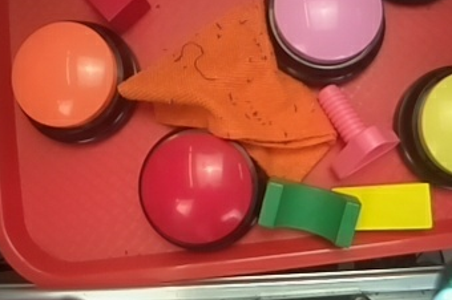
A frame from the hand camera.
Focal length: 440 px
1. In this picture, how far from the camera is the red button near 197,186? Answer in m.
Approximately 0.270 m.
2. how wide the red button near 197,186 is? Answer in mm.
I'd estimate 79 mm.
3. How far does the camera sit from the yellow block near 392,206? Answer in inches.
Depth: 11.5 in.
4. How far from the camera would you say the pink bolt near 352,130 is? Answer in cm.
Its depth is about 28.5 cm.
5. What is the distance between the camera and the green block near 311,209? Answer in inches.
It's roughly 11.0 in from the lens.
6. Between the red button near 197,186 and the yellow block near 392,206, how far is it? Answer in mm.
Just about 129 mm.
